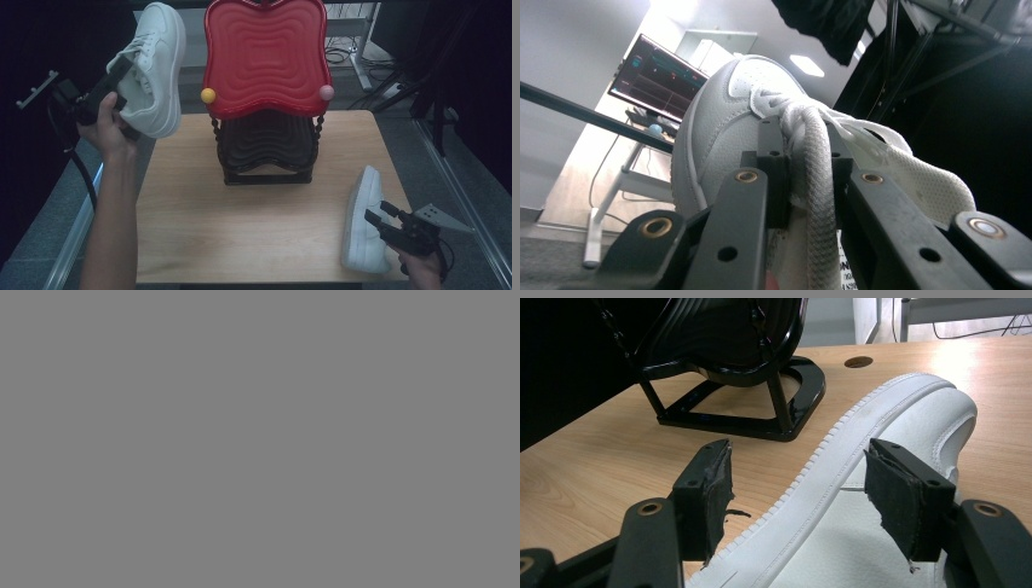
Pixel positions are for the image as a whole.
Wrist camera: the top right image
- What's the camera depth reading for the surface at (648,112)?
- 1.55 m.
- Which object lies further away from the lens, the surface at (995,106) or the surface at (771,161)?
- The surface at (995,106).
- So which is further, the surface at (646,51) or the surface at (598,200)?
- The surface at (598,200).
- Give me the depth of the surface at (810,75).
- 4.97 m.
- Along the viewing direction, how far away is the surface at (657,78)?
- 1.48 m.
- If you measured straight from the surface at (646,51) to the surface at (995,106) with a ruler, what would you get?
- 1.83 m.
